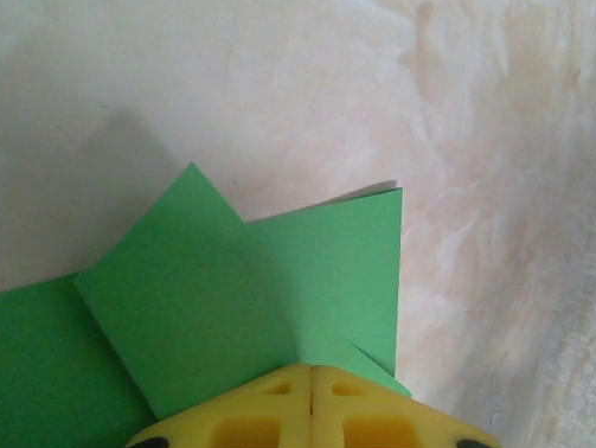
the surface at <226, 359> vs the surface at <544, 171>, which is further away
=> I'd go with the surface at <544, 171>.
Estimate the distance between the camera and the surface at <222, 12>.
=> Estimated at 70 millimetres.
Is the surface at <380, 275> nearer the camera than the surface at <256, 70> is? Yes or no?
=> no
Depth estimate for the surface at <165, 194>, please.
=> It's 67 millimetres away.
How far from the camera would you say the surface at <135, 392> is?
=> Approximately 69 millimetres.
